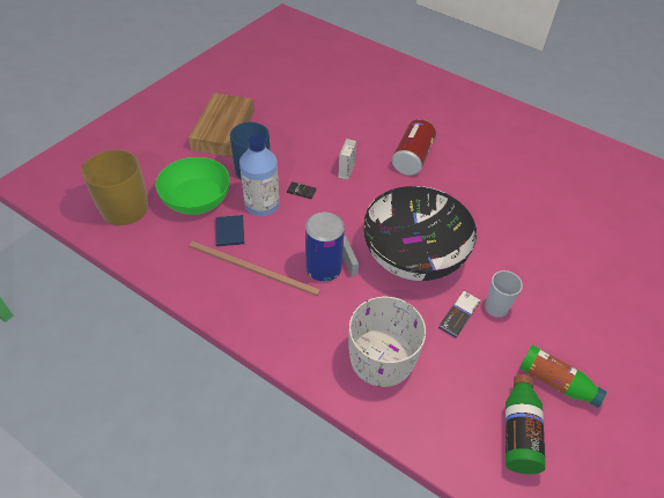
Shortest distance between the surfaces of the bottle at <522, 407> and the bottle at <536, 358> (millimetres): 16
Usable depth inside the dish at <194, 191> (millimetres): 41
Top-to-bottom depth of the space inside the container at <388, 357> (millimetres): 88
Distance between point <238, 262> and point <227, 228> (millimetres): 86
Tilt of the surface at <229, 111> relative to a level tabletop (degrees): 0
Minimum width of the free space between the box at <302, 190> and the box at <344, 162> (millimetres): 61
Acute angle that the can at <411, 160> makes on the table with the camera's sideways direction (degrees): 68
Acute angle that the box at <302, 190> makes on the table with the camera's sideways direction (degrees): 19
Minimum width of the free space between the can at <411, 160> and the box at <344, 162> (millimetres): 78
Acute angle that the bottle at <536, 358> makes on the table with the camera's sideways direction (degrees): 36
